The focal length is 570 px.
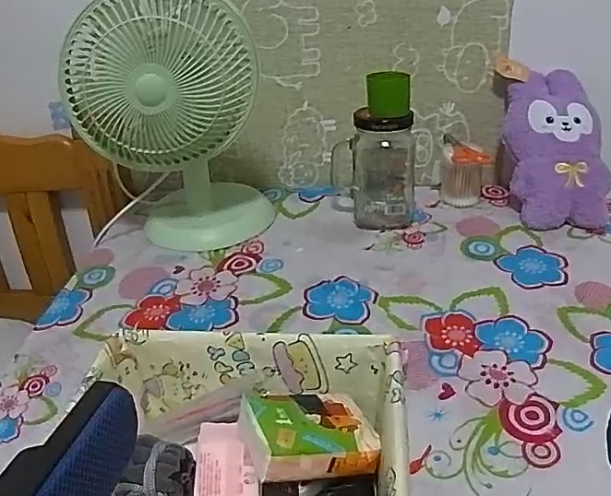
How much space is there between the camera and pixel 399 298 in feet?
1.844

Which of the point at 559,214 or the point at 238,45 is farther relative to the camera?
the point at 559,214

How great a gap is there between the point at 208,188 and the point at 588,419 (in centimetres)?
51.6

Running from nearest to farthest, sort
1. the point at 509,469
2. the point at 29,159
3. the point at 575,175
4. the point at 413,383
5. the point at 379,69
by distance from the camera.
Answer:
the point at 509,469
the point at 413,383
the point at 575,175
the point at 379,69
the point at 29,159

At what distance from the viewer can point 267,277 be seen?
0.613 m

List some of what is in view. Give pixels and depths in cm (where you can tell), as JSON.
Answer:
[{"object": "white tablecloth", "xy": [364, 282], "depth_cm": 59.4}, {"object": "mint green fan", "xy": [165, 107], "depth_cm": 55.1}, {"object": "clear jar", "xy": [384, 171]}, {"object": "purple plush rabbit", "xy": [557, 153], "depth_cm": 64.7}]

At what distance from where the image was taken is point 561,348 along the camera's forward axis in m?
0.470

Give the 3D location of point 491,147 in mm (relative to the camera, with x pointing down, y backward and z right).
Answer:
(-144, -778, 266)

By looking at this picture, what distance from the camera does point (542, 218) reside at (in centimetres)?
66.0

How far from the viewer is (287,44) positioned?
737 mm

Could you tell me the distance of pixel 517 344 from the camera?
481 millimetres

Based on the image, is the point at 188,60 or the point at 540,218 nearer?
the point at 188,60

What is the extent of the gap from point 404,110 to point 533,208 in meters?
0.204

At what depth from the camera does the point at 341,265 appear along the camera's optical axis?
0.628 meters

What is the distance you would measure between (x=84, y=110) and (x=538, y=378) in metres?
0.519

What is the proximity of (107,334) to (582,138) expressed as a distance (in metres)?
0.600

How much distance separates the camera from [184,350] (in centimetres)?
37.1

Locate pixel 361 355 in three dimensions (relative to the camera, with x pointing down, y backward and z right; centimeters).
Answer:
(6.9, -35.9, 3.5)
